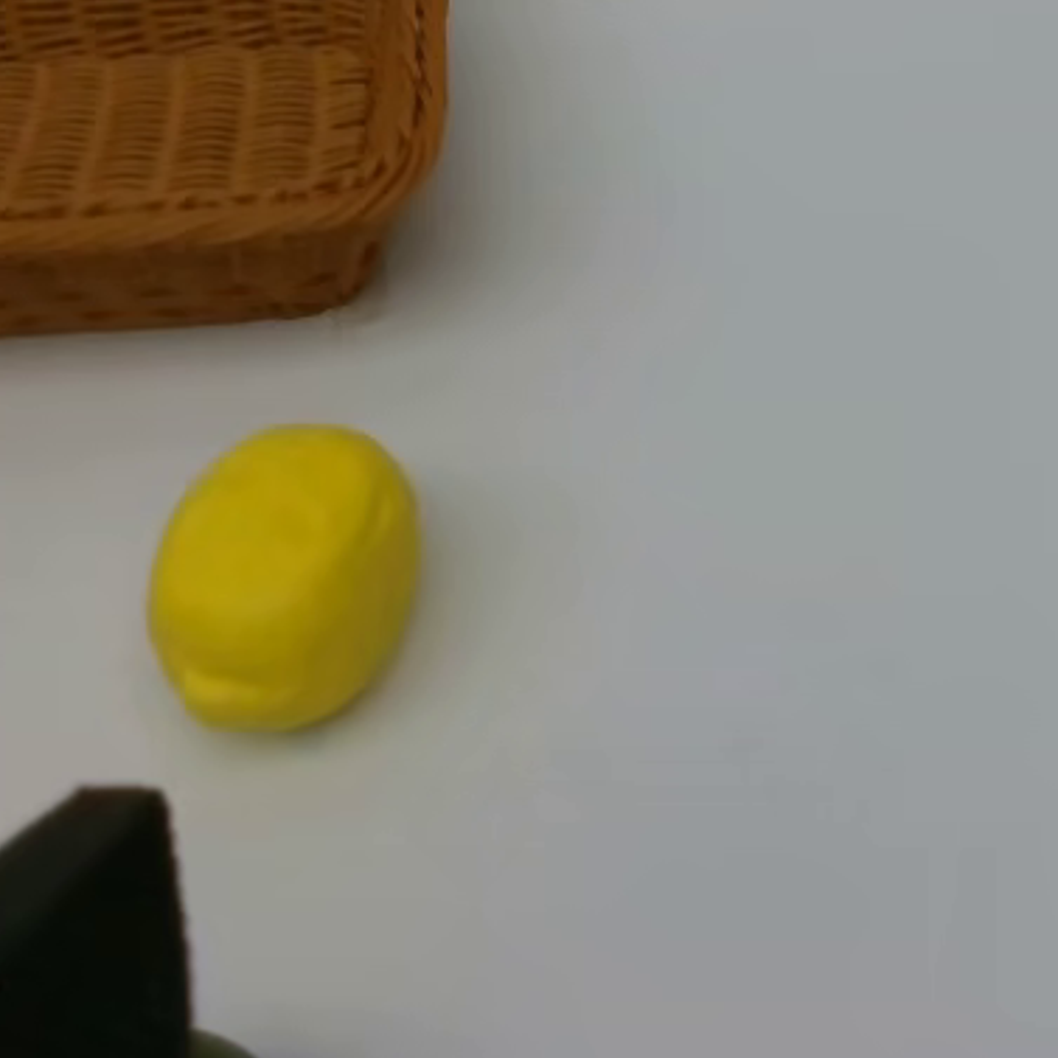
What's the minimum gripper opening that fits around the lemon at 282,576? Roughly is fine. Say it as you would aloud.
Seven centimetres
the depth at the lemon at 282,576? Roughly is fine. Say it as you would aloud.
Forty centimetres
